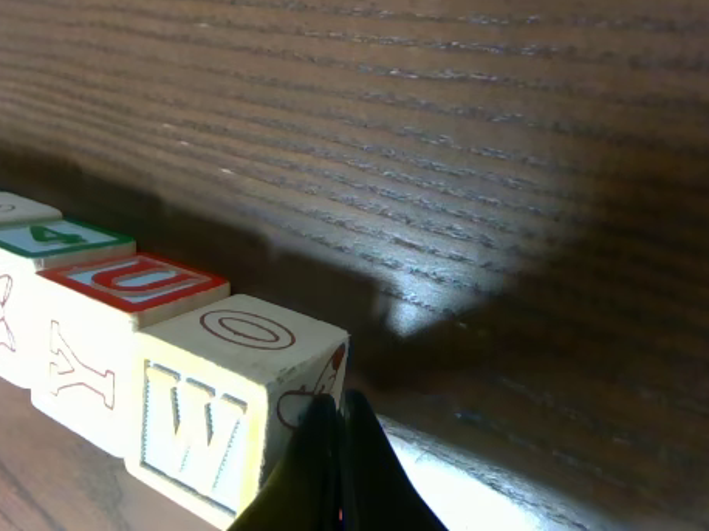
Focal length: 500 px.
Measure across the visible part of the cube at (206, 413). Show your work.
True size: about 4.0 cm
Edges: (159, 489), (276, 305)
Size in the image = sqrt((276 - 159)^2 + (489 - 305)^2) = 218 px
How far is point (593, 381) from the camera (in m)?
0.08
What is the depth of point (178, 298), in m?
0.10
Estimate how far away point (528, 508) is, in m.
0.09
